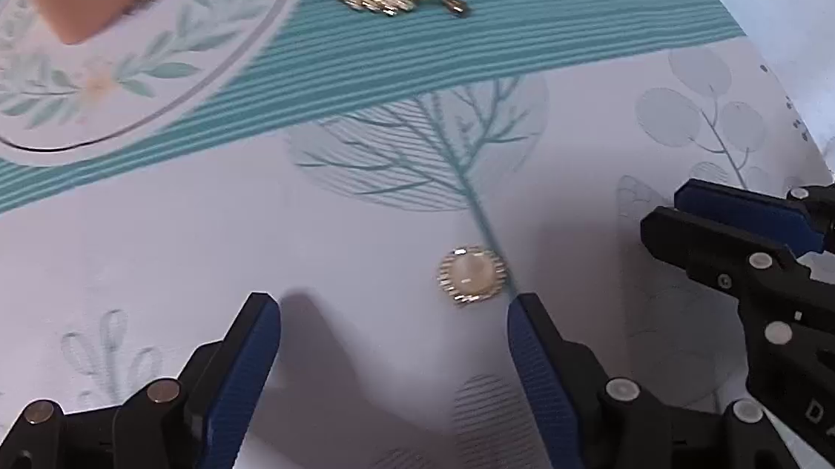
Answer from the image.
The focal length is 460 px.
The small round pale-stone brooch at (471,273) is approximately 2cm in width.
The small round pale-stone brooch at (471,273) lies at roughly 14cm from the camera.
